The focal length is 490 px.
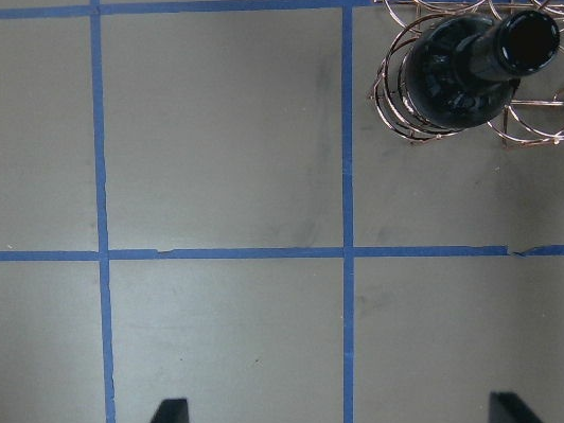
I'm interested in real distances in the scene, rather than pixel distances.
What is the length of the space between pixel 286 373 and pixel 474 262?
0.216m

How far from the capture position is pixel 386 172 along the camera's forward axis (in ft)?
1.538

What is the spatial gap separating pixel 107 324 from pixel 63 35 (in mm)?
288

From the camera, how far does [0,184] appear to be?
501 millimetres

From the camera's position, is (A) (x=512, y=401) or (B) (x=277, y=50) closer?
(A) (x=512, y=401)

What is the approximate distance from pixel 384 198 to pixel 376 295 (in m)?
0.095

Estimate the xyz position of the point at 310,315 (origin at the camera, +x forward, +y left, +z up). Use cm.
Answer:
(48.4, -2.8, -10.3)

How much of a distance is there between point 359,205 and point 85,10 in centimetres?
32.4

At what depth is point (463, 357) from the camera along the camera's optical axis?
47.4 cm

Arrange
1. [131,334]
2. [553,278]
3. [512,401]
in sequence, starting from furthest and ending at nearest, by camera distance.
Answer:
[131,334] > [553,278] > [512,401]

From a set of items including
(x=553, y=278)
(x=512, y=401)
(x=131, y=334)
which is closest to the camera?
(x=512, y=401)

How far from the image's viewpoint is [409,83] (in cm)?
31.4

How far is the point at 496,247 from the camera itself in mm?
464

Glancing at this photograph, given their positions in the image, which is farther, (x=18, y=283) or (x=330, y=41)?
(x=18, y=283)

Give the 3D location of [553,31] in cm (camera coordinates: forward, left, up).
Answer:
(21.1, -11.9, 7.9)

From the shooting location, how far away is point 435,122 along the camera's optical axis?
0.315 m

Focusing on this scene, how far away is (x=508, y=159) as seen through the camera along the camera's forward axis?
0.458 m

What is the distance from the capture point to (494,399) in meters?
0.139

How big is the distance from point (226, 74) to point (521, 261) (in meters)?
0.336

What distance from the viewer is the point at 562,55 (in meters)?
0.447

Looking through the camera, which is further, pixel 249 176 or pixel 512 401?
pixel 249 176

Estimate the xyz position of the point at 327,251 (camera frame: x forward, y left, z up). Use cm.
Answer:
(47.8, -4.4, -4.0)

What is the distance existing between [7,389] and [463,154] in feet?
1.704
